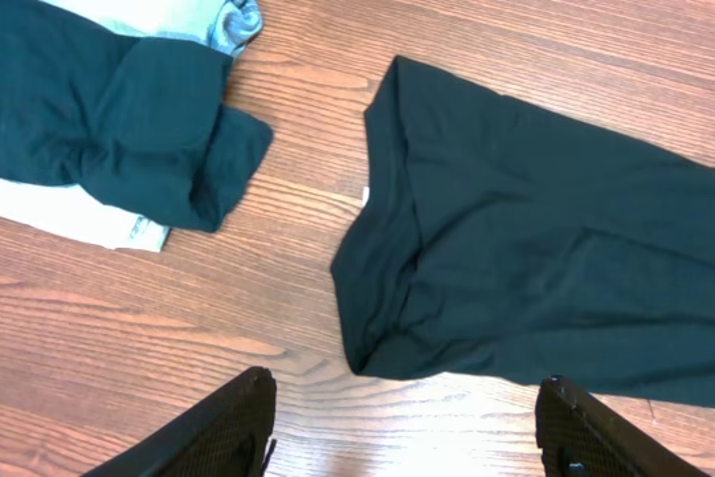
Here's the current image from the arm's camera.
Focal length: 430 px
Operator: Suppose two copies of the garment @ (556, 252) slid sideways at the same speed in opposite directions. Which way, left or right, is the one that exits the photo first going?
Robot: right
Operator: If the garment @ (556, 252) were slid straight up to the top edge of the photo, would it still be in the right half?
Robot: yes
Operator: If the dark cloth @ (109, 119) were shoved to the left across the picture, would it head toward the middle or the edge?
Robot: the edge
